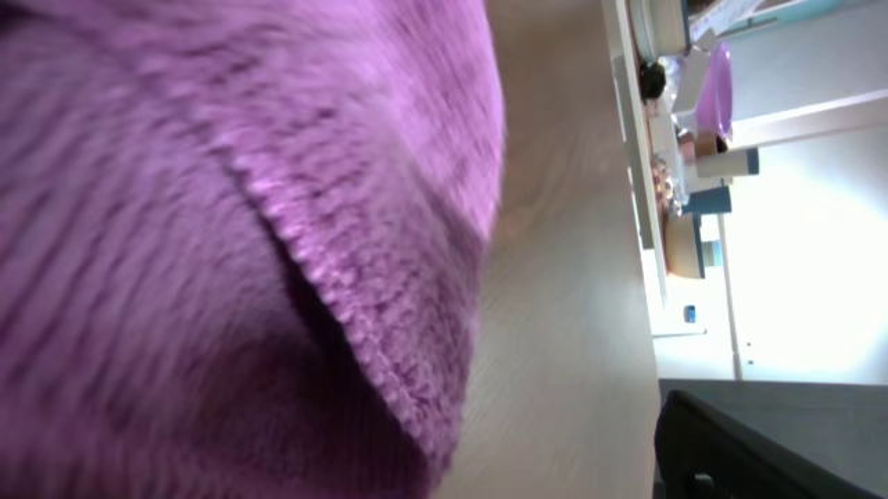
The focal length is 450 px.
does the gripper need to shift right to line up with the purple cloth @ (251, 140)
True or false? False
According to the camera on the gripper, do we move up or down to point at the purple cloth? up
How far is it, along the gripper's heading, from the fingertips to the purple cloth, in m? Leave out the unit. 0.037
